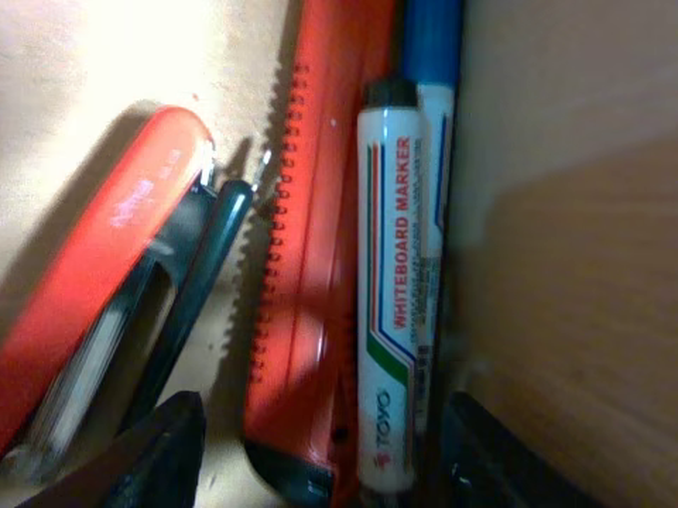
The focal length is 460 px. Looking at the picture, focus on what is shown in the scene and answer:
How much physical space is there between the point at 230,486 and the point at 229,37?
0.423 feet

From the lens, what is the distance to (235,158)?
4.92 inches

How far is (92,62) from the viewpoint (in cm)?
11.6

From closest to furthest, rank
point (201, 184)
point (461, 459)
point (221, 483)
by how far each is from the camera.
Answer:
point (461, 459)
point (201, 184)
point (221, 483)

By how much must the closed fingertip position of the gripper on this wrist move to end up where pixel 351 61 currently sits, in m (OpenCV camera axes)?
(0.008, -0.084, 0.023)

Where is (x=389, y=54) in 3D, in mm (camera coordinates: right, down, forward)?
(13, -53, 122)

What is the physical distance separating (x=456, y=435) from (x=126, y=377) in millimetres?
88

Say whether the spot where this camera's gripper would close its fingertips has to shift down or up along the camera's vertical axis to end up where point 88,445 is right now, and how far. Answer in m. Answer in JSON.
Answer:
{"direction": "down", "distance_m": 0.019}

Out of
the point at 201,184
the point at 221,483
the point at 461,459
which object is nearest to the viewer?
the point at 461,459

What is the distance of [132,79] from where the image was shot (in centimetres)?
11.8

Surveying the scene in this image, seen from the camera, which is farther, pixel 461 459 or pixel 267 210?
pixel 267 210

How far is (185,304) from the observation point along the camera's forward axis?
112 millimetres

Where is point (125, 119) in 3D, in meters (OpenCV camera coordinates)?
(-0.057, -0.036, 0.118)

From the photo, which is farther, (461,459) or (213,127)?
(213,127)

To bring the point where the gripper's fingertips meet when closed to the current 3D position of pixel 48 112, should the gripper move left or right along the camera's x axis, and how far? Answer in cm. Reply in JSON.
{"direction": "left", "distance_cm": 7.0}

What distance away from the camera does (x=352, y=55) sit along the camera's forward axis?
0.388ft

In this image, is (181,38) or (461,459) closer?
(461,459)

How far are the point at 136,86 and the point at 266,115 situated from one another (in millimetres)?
35

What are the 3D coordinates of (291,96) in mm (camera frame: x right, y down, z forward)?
(-13, -41, 119)

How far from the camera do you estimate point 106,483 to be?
2.28 inches

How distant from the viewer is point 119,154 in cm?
11.9

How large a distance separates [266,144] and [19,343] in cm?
7.8

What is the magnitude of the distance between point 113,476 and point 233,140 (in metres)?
0.089

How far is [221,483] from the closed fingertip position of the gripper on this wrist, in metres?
0.061

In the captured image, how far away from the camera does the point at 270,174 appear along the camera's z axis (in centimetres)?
12.7

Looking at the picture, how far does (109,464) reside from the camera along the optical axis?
0.062 m
